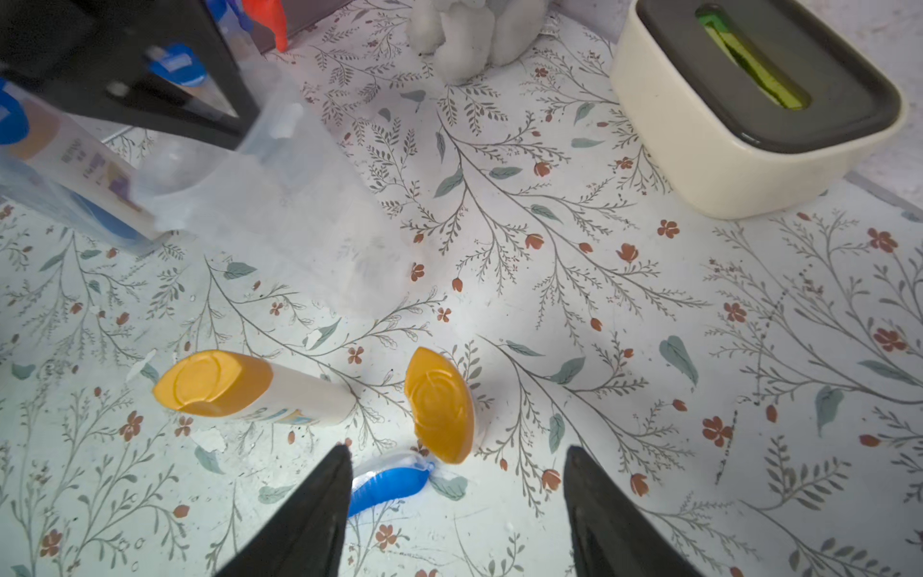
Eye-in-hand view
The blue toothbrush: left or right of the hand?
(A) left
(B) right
A
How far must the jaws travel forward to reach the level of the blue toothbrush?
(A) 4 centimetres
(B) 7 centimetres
B
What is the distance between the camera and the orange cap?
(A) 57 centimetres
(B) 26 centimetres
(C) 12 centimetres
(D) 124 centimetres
C
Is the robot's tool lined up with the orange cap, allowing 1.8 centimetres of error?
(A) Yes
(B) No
A
